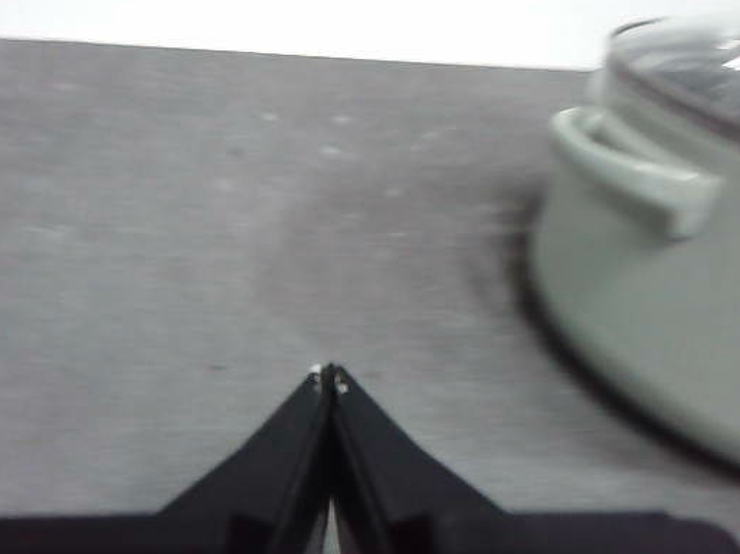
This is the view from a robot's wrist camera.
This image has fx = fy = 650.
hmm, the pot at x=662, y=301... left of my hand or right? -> right
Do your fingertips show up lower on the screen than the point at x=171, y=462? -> no
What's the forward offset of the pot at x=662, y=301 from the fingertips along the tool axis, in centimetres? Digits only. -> 12.4
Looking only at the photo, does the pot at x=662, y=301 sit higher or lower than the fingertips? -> higher
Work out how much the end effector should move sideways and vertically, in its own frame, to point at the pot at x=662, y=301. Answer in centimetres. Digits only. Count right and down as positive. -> 13.3, 3.7
